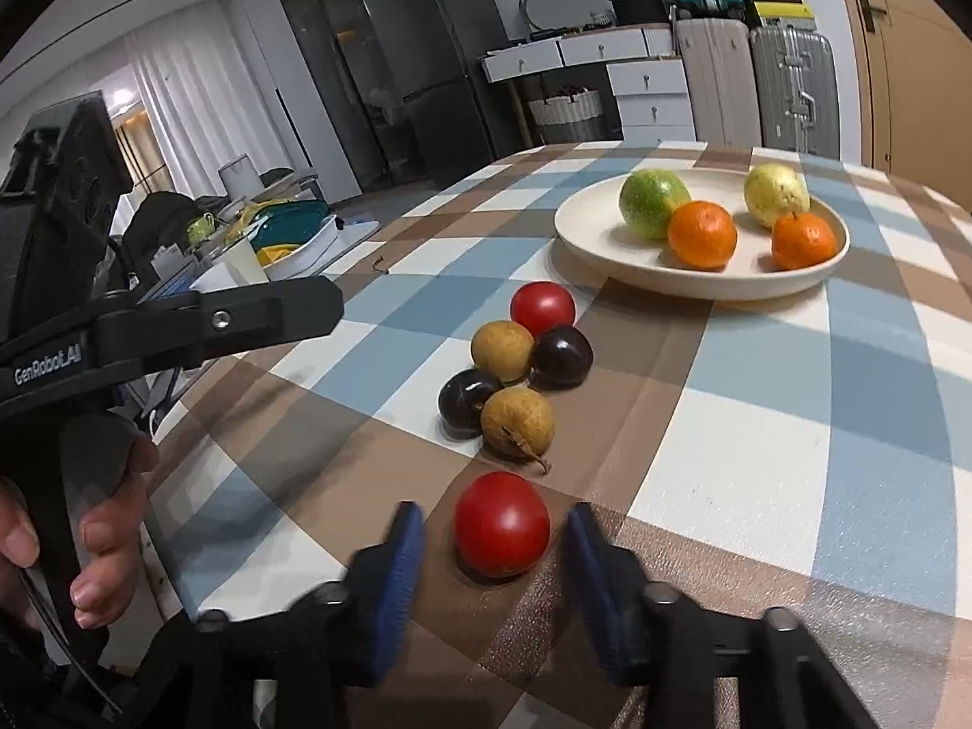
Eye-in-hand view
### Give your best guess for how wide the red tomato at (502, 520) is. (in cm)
2.8 centimetres

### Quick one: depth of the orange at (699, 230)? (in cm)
19.0 centimetres

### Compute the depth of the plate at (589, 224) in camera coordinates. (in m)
0.274 metres

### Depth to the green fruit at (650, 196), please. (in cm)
21.6 centimetres

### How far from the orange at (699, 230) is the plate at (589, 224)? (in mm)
101 millimetres

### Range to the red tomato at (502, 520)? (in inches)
4.5 inches

